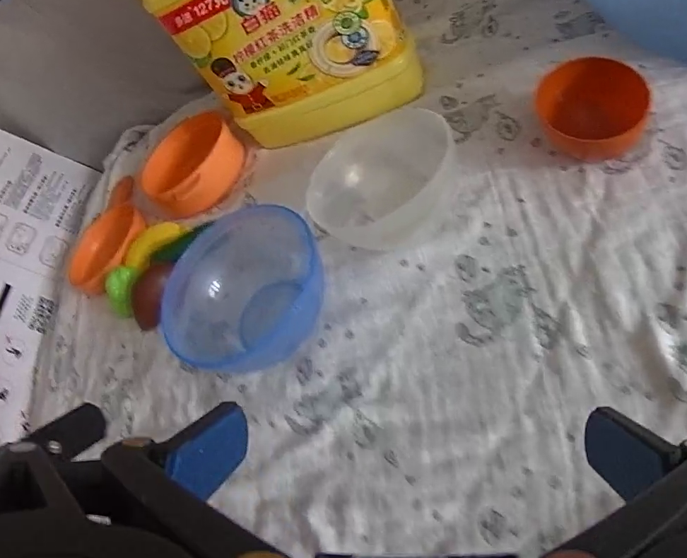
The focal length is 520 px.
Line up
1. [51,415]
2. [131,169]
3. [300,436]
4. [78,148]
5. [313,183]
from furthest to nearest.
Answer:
1. [78,148]
2. [131,169]
3. [51,415]
4. [313,183]
5. [300,436]

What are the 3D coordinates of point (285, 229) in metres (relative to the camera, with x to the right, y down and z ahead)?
(-0.034, -0.028, 0.303)

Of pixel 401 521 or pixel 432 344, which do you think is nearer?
pixel 401 521

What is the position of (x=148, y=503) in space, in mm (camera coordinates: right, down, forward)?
(-30, 34, 71)

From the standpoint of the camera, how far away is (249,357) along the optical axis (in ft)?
0.868

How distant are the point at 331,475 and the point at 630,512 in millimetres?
203

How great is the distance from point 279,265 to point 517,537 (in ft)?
0.683

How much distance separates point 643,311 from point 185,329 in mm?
244

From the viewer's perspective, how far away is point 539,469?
203 millimetres

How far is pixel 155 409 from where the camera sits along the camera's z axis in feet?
1.090

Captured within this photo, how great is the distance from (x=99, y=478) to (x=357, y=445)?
0.179 m

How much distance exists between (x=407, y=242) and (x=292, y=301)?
74 mm

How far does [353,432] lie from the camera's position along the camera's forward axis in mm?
255

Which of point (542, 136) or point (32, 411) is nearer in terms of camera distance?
point (542, 136)

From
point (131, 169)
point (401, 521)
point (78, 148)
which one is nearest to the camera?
point (401, 521)

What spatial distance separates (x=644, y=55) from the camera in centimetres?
27.6

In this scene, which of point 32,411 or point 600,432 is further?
point 32,411

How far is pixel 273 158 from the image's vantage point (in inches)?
15.88

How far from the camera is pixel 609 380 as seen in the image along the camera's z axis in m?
0.206

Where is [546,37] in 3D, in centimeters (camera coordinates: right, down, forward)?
(14.2, -17.7, 33.2)

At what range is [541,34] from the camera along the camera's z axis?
1.106ft

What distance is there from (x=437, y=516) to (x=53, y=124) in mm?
649

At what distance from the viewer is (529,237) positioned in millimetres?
262
